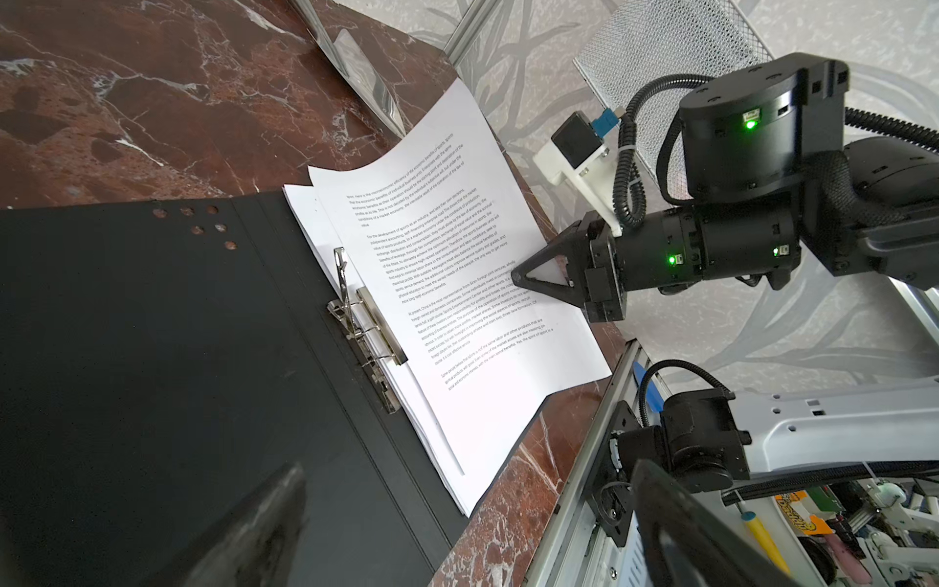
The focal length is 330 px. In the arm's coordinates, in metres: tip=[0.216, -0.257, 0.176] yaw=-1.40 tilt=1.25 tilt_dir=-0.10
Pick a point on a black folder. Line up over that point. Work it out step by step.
Black folder: at (181, 377)
Spot straight below the gripper: (287, 535)
Offset right in the image ≈ -0.082 m
Offset up in the image ≈ 0.067 m
Image right, in the arm's axes = (cos(yaw), sin(yaw)) = (cos(-1.40), sin(-1.40)) = (0.170, -0.985)
Image up, in the arm's axes = (-sin(yaw), cos(yaw)) = (0.985, 0.170)
Move = offset right × image right + offset up × image up = -0.082 × (0.170, -0.985) + 0.067 × (0.985, 0.170) = (0.052, 0.092) m
New position = tip + move = (0.216, -0.257) + (0.052, 0.092) = (0.268, -0.165) m
Distance to move = √(0.052² + 0.092²) = 0.106 m
Lined up to begin with (within 0.02 m)? 0.106 ≥ 0.02, so no
